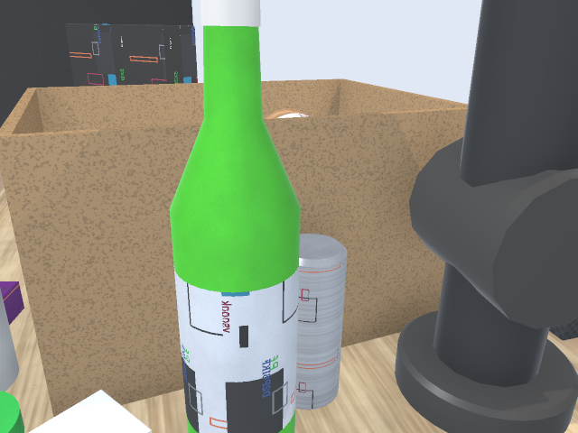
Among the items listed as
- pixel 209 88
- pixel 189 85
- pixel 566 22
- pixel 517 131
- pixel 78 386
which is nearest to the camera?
pixel 209 88

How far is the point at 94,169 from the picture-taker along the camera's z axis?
0.313 meters

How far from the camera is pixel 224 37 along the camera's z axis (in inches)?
9.18

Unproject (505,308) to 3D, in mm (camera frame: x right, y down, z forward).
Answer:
(139, 59, 306)

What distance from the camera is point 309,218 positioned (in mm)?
392

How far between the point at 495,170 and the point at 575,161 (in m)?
0.047

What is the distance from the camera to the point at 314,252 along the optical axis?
1.126 ft

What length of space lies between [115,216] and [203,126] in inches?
4.54

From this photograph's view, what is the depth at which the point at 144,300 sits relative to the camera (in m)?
0.359

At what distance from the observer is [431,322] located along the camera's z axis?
0.437 m

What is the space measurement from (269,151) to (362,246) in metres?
0.193

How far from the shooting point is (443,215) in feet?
1.135

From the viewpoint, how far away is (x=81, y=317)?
13.58 inches

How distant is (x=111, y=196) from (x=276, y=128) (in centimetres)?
12.6

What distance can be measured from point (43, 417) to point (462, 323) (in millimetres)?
329

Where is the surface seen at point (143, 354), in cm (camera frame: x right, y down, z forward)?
(-11.4, 10.8, 37.5)

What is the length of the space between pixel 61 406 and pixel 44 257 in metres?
0.125

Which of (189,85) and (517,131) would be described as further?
(189,85)

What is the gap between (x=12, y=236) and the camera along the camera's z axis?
682 mm

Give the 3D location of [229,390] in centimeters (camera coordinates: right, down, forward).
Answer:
(-3.5, 10.3, 28.3)

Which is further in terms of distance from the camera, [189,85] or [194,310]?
[189,85]

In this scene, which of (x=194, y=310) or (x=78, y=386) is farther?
(x=78, y=386)

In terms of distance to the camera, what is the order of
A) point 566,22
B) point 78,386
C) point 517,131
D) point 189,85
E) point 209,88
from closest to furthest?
point 209,88 → point 566,22 → point 517,131 → point 78,386 → point 189,85
